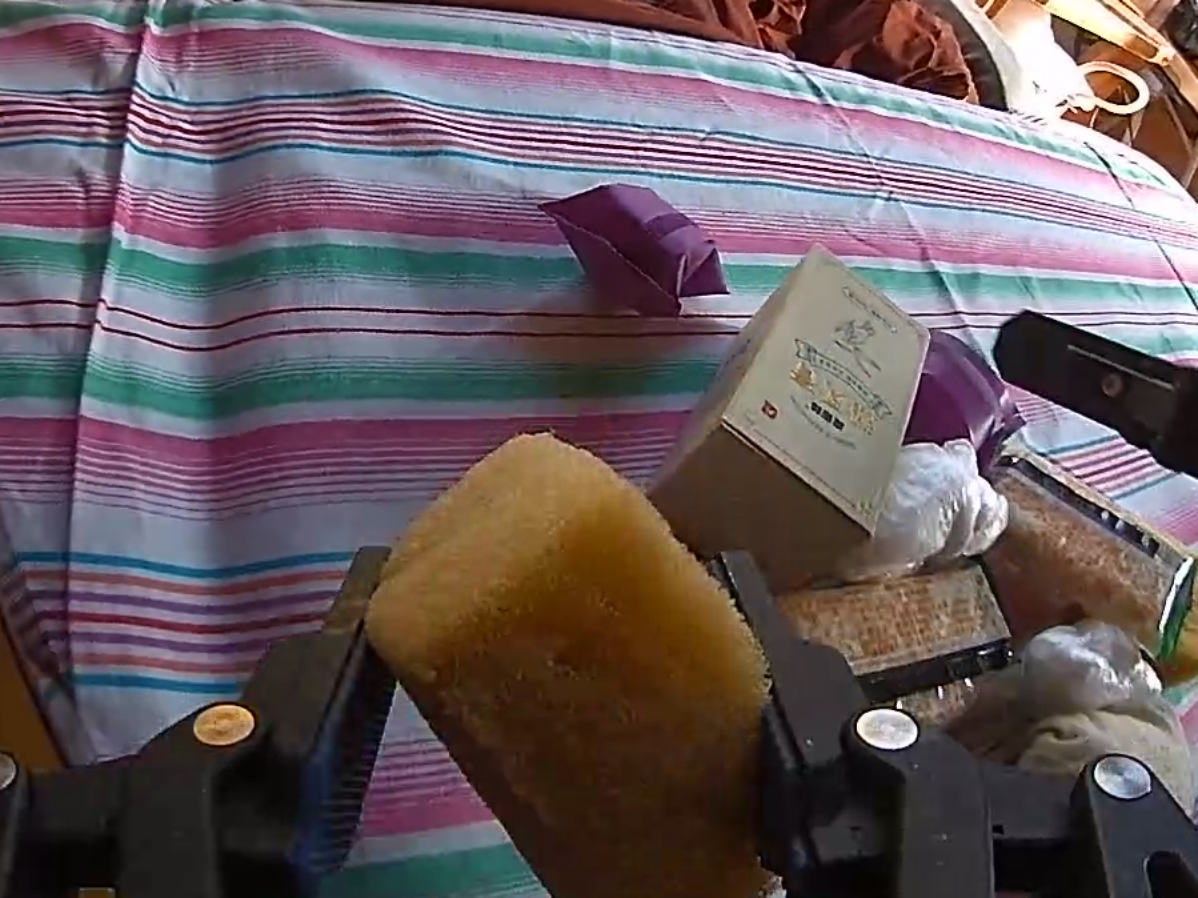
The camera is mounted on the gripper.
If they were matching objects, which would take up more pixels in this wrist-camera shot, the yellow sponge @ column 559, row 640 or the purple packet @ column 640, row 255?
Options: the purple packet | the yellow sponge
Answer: the yellow sponge
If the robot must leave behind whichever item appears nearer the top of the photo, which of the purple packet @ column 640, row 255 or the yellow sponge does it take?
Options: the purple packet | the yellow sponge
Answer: the yellow sponge
